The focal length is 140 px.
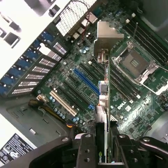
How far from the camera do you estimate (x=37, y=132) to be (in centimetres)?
25.3

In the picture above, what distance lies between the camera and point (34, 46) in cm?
24.6

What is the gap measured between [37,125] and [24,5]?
0.319 metres

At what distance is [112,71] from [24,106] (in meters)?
0.216

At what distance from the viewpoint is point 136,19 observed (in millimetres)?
338

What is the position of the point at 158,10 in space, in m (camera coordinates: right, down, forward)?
(0.154, -0.153, 0.273)

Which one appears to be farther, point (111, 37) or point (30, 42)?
point (30, 42)

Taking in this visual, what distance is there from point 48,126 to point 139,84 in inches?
9.44

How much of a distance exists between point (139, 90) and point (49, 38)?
239 mm

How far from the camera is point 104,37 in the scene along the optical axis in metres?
0.120

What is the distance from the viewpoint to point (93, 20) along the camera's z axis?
32.3 cm

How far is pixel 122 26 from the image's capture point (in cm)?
33.9

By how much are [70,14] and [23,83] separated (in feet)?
0.537

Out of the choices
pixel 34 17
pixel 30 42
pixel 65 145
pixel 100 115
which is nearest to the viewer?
pixel 65 145

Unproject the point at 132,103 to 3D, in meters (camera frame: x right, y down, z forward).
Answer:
(0.125, 0.050, 0.345)

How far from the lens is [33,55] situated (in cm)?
24.7

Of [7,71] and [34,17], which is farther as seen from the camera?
[34,17]

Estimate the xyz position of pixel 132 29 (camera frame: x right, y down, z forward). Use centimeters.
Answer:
(12.1, -13.7, 34.0)

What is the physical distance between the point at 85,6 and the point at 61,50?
0.107 metres

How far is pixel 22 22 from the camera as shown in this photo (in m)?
0.384

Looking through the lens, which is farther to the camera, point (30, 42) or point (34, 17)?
point (34, 17)

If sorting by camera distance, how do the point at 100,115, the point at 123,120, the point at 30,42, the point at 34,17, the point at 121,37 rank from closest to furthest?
1. the point at 121,37
2. the point at 100,115
3. the point at 30,42
4. the point at 123,120
5. the point at 34,17

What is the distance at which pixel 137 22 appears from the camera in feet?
1.114
